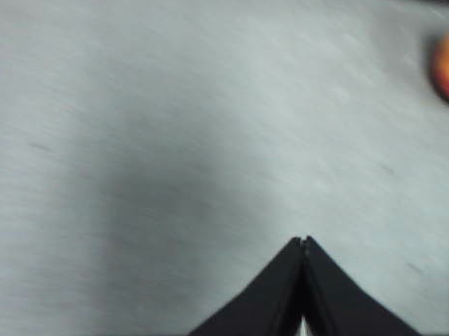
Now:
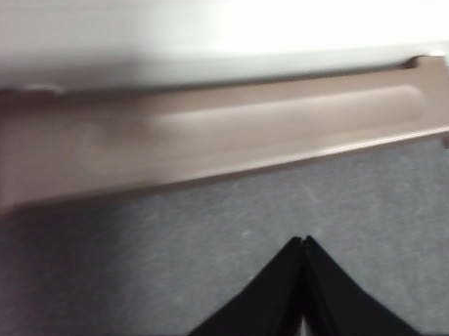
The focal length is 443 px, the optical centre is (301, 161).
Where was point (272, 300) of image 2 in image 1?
on the gripper
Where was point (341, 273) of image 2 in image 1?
on the gripper
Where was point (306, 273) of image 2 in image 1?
on the gripper
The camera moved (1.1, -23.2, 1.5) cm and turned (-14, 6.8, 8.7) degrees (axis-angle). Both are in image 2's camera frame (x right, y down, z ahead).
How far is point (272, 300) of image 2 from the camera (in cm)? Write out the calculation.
Same point in image 1: it moves with the camera, so can't triangulate
Depth by eye: about 9.2 cm
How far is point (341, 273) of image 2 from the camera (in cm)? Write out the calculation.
Same point in image 1: it moves with the camera, so can't triangulate
Depth by eye: about 10.5 cm
